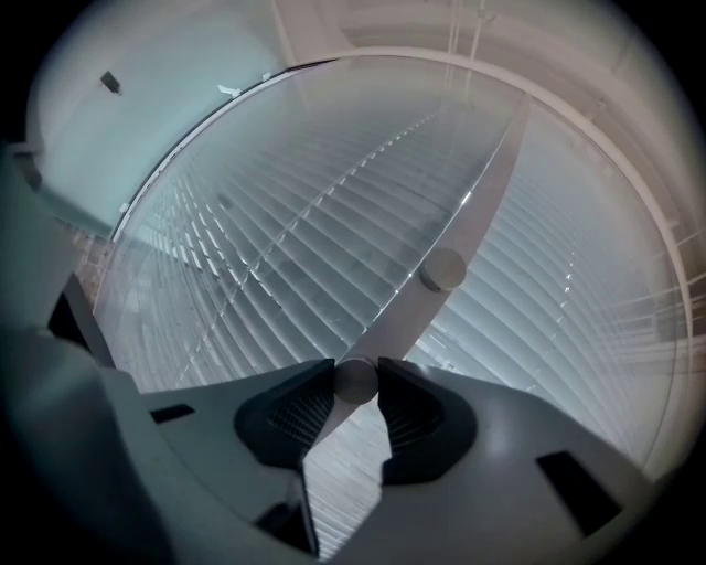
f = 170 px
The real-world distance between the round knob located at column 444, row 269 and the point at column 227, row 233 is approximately 0.286 m.
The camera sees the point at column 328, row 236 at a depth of 0.188 m.
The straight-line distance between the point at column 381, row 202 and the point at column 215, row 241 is 0.256 m.
